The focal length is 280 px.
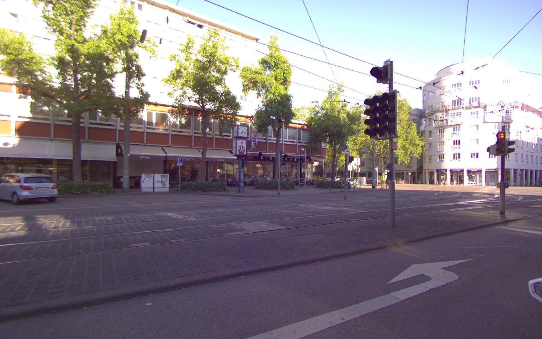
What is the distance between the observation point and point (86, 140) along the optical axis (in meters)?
23.5

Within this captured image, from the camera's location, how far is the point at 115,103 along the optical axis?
18.9 m

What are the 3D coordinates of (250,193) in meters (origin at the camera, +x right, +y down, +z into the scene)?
(-1.66, 1.61, 20.81)

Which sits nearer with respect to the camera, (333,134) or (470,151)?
(333,134)

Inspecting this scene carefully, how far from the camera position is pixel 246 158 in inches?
1330

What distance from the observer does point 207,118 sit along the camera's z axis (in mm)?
29466

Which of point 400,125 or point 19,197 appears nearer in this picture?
point 19,197

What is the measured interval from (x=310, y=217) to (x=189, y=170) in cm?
2279

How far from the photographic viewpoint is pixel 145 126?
103 ft

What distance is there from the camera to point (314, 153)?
38222 mm

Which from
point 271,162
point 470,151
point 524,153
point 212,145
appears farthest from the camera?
point 524,153

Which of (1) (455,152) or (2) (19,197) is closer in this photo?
(2) (19,197)

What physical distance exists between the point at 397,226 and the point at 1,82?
27.8m

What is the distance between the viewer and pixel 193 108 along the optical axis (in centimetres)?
2839

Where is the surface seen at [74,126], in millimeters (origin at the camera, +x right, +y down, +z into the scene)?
(-13873, -2994, 19449)

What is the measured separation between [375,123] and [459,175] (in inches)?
2602

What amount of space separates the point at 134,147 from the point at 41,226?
18846 millimetres

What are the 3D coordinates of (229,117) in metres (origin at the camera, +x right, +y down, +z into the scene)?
(-4.00, -4.80, 25.55)

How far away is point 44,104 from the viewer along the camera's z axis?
865 inches

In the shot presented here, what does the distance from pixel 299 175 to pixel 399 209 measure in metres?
27.5

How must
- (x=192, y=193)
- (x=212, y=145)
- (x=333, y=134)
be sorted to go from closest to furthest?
1. (x=192, y=193)
2. (x=212, y=145)
3. (x=333, y=134)

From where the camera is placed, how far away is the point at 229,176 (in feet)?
106

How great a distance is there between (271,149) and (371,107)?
26370 millimetres
